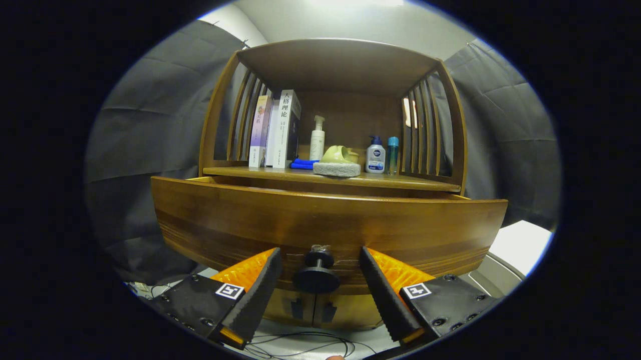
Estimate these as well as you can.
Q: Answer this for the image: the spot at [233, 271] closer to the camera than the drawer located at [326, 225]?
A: Yes.
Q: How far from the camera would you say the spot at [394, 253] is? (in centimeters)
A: About 14.8 cm.
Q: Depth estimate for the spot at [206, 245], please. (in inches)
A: About 6.2 in.
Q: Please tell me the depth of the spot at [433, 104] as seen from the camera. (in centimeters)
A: About 31.3 cm.
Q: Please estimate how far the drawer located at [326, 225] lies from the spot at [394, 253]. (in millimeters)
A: About 83 mm.
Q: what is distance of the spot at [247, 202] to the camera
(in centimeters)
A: About 14.5 cm.
